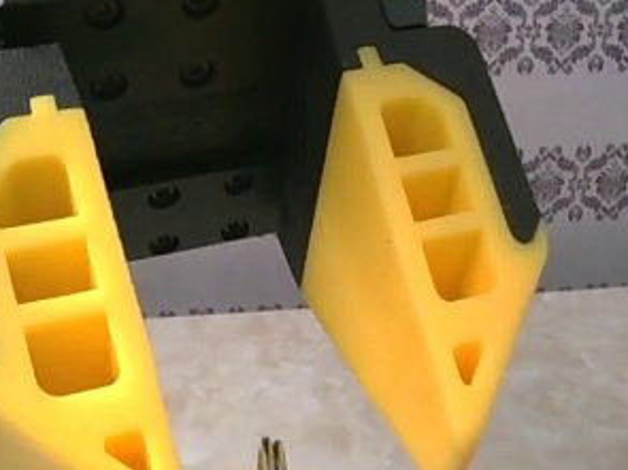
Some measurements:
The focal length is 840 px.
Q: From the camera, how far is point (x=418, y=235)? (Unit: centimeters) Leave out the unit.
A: 12.7
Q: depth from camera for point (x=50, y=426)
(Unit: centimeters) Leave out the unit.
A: 10.3
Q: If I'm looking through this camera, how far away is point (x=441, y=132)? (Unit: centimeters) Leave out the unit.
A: 13.7
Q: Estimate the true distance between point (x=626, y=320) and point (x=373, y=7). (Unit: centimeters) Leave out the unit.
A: 57.0
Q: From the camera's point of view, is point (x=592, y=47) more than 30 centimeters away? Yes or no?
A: Yes
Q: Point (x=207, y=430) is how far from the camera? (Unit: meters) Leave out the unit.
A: 0.522
